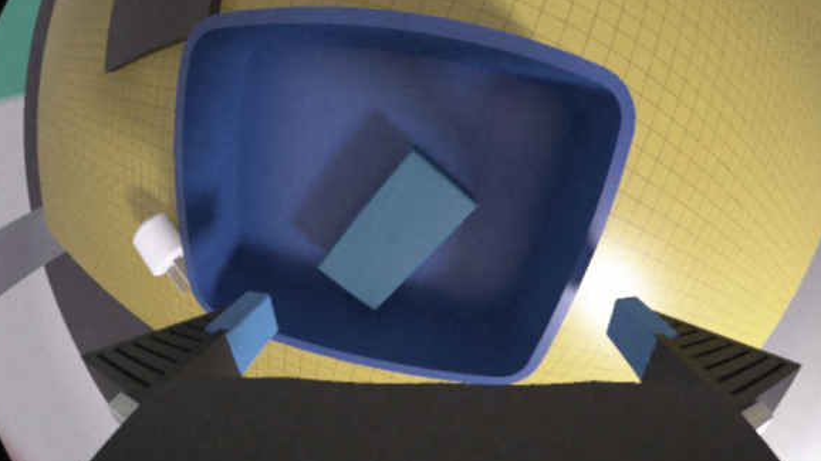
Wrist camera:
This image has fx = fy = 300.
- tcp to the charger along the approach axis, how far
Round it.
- 3 centimetres
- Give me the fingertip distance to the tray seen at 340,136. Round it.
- 8 centimetres
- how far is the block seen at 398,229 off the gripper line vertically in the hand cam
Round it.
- up by 2 centimetres
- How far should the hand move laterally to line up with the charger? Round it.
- left by 15 centimetres
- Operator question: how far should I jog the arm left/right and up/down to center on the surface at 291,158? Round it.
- left by 6 centimetres; up by 5 centimetres
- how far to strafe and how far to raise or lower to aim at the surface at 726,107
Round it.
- right by 15 centimetres; up by 9 centimetres
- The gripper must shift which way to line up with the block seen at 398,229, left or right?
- left
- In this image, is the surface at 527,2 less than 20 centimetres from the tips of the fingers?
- yes
